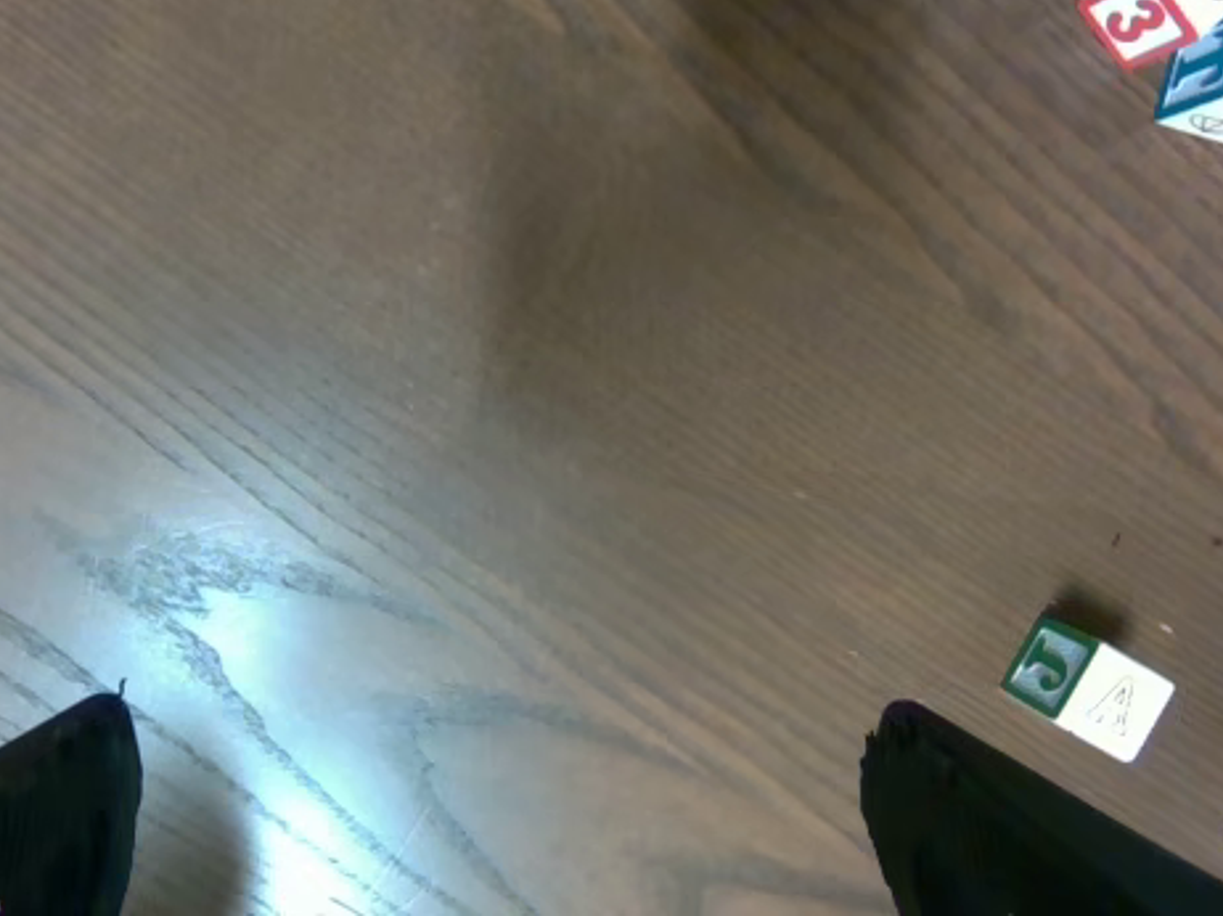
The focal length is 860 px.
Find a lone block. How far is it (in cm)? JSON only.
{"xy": [1084, 684], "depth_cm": 26.9}
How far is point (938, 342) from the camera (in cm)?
28.8
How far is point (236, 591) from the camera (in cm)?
27.5
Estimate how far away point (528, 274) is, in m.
0.275
